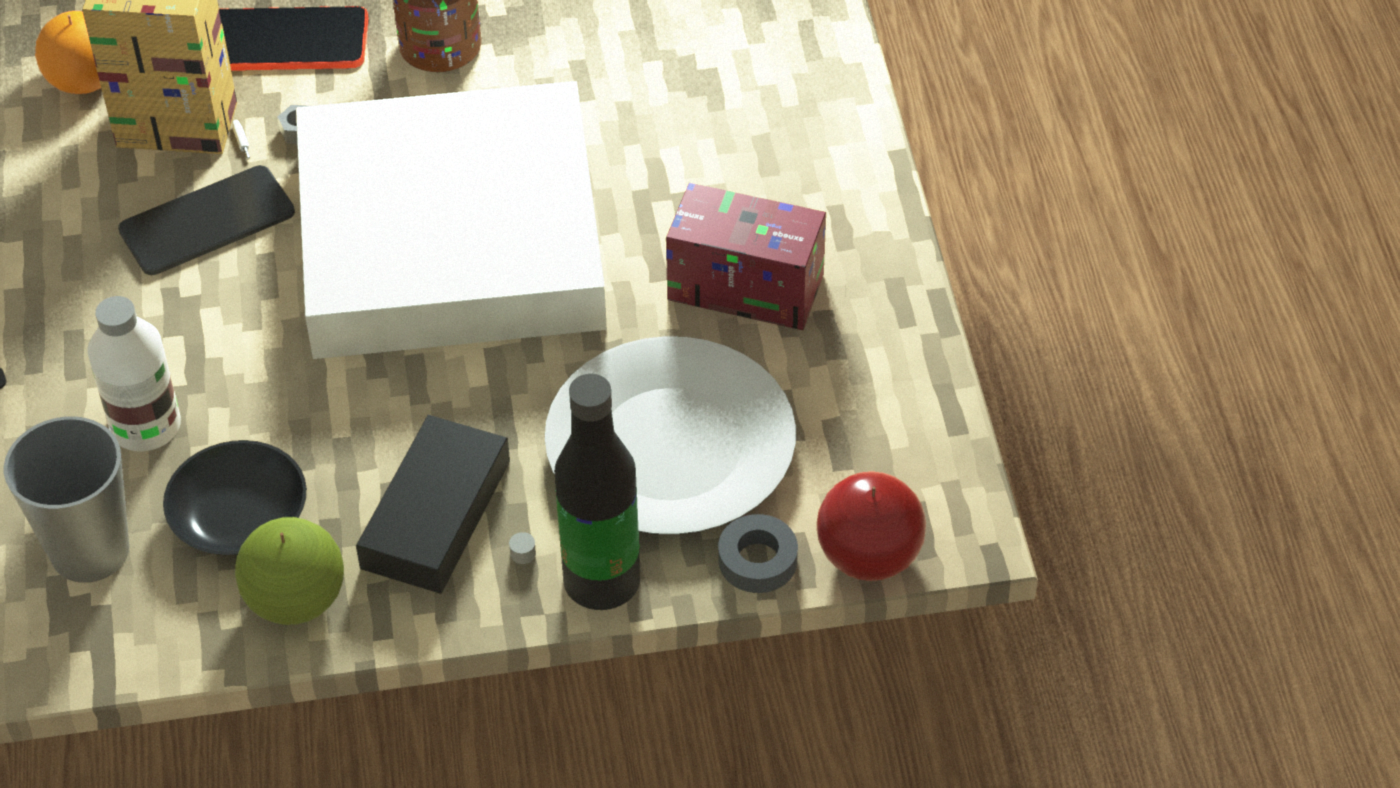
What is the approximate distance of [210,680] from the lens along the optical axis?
2.035 m

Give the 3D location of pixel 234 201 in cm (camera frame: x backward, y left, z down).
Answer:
(-233.4, 40.2, -16.6)

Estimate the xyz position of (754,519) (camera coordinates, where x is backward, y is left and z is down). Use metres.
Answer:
(-2.102, -0.042, 0.098)

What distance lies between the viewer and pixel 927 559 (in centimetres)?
210.0

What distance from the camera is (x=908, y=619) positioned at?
2818mm

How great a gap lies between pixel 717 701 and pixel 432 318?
0.703 metres

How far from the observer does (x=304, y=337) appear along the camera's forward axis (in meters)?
2.247

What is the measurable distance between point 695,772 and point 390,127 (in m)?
0.763

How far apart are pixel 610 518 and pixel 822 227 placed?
371 mm

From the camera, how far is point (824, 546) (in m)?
2.059

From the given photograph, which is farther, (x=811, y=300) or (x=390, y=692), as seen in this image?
(x=390, y=692)

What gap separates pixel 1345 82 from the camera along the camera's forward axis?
3312mm

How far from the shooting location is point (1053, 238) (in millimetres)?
3153

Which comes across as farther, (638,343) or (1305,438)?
(1305,438)

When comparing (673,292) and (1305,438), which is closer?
(673,292)

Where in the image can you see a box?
(433, 504)

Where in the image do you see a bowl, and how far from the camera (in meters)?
(232, 494), 2.140 meters

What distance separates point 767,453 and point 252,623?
42.5 centimetres

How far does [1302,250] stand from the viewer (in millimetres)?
3139
